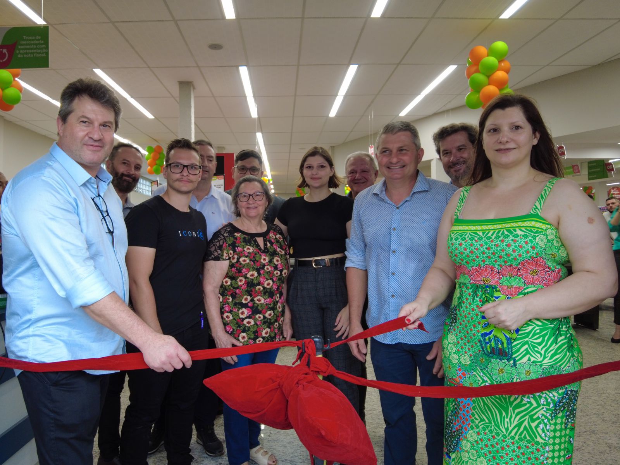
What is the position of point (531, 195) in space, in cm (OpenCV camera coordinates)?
(73, -12, 133)

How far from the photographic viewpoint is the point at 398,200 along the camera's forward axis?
6.60 feet

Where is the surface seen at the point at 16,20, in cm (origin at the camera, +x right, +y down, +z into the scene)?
(-361, -261, 495)

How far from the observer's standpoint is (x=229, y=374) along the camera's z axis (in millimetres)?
1263

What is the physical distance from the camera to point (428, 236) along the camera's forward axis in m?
1.89

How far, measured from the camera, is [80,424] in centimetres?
135

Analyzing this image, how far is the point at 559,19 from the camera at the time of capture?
514 cm

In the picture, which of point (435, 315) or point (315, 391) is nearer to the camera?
point (315, 391)

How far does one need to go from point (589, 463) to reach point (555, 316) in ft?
6.20

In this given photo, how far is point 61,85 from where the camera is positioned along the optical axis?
280 inches

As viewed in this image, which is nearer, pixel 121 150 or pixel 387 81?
pixel 121 150

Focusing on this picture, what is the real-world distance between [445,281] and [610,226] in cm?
519

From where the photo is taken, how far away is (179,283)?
2051 mm

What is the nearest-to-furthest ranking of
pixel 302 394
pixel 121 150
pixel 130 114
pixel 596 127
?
pixel 302 394 → pixel 121 150 → pixel 596 127 → pixel 130 114

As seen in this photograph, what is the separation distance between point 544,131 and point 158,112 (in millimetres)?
8659

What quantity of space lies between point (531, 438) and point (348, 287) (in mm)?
1093

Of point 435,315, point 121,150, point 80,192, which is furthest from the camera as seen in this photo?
point 121,150

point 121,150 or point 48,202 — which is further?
point 121,150

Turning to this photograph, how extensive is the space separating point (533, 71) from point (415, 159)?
20.6ft

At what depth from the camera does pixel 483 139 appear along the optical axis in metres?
1.51

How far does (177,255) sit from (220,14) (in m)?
3.96

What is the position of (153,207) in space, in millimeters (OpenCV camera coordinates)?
(-783, -123, 2020)

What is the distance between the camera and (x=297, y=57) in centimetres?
609
